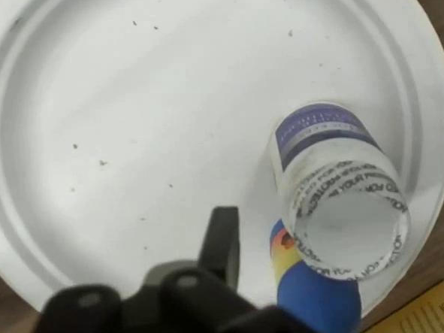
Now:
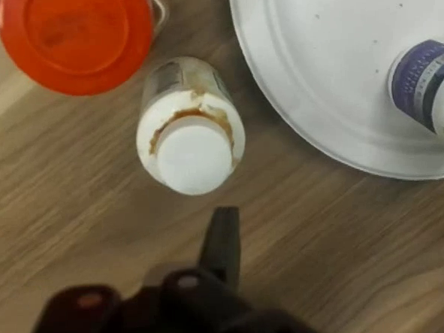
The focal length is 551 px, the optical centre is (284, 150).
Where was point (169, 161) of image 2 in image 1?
out of view
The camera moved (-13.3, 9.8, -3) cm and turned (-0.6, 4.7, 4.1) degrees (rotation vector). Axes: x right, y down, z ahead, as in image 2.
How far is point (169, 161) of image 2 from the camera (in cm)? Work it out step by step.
In image 1: out of view, so can't triangulate
Depth by eye ~ 19.1 cm
